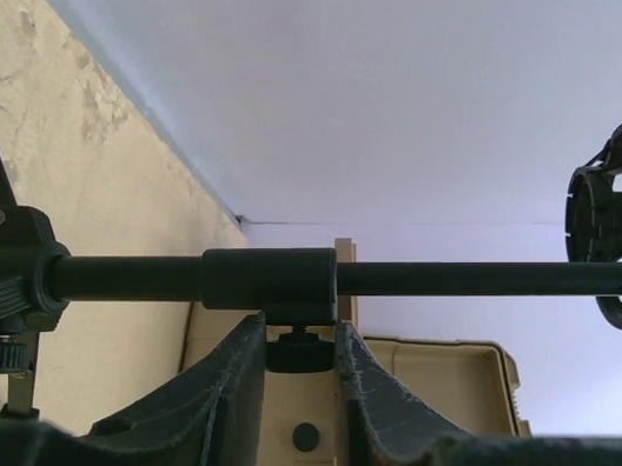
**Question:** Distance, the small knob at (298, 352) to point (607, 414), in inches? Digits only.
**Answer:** 35.7

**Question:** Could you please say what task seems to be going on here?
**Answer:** No clear task is visible.

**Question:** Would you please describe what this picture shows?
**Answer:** A black rod with a thicker sleeve crosses the view above dark gripper parts, with tan box-like objects, a stained beige surface and pale plain surfaces behind.

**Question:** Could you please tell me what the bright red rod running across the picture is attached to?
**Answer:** The rod running across the picture is black, not red, and it is attached to other black hardware.

